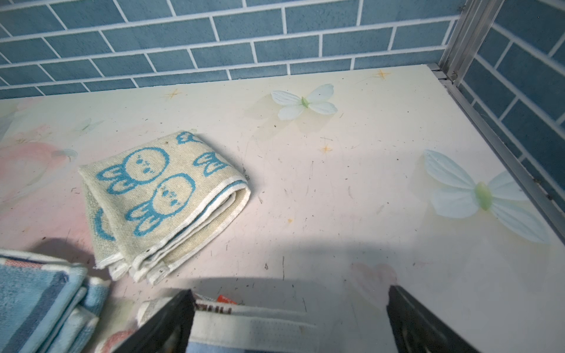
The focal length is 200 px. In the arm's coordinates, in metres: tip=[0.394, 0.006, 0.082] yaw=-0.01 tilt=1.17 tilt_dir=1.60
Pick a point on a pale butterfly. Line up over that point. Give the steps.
Pale butterfly: at (458, 200)
Going straight down, the gripper lands at: (295, 320)
Gap right in the image ≈ 0.161 m
Gap up in the image ≈ 0.091 m
Image right, in the arm's axes = (cos(yaw), sin(yaw)) = (cos(-0.01), sin(-0.01)) = (1.000, -0.010)
Image up, in the arm's axes = (-sin(yaw), cos(yaw)) = (0.010, 1.000)
Move = gap right × image right + gap up × image up = 0.161 × (1.000, -0.010) + 0.091 × (0.010, 1.000) = (0.162, 0.089) m
Target = tip + move = (0.394, 0.006) + (0.162, 0.089) = (0.556, 0.095) m
Length of the move = √(0.162² + 0.089²) = 0.185 m
Already lined up (within 0.02 m)? 0.185 ≥ 0.02, so no
